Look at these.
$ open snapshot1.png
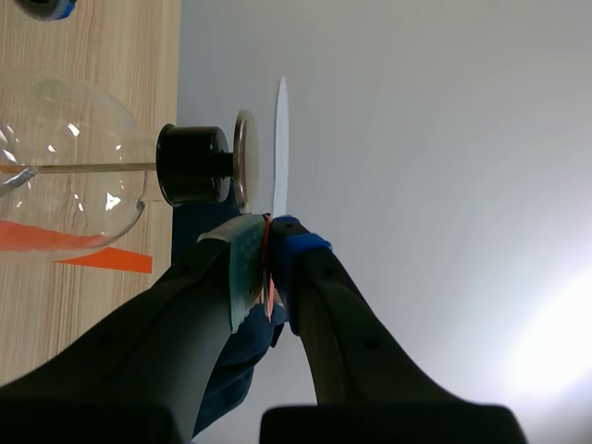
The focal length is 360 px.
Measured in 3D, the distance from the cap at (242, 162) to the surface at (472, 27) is 92 centimeters.
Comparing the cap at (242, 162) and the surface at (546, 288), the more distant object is the surface at (546, 288).
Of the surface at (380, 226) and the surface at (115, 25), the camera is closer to the surface at (115, 25).
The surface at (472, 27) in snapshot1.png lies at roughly 85 centimeters from the camera.
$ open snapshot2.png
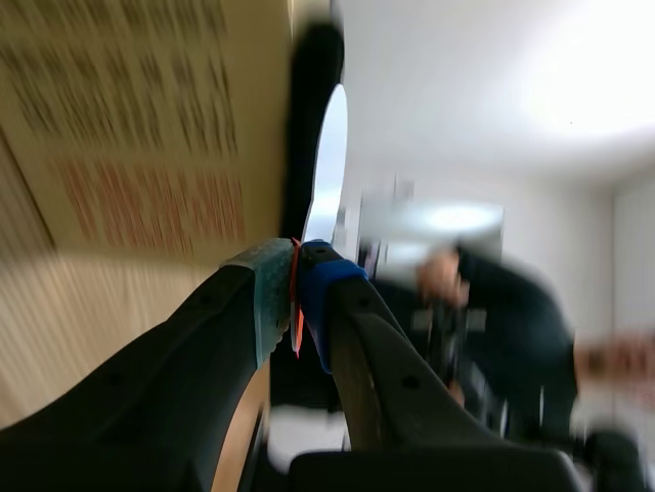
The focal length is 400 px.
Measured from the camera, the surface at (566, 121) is 183 centimeters away.
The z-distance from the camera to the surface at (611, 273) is 236 centimeters.
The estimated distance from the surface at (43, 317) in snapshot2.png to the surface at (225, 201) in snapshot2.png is 11 centimeters.
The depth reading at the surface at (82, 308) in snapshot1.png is 29 centimeters.
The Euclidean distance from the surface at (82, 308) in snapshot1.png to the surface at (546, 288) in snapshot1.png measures 141 centimeters.
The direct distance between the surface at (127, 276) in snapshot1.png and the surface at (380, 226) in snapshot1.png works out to 85 centimeters.
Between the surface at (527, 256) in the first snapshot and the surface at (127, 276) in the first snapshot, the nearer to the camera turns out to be the surface at (127, 276) in the first snapshot.
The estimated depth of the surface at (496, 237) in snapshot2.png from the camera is 248 centimeters.
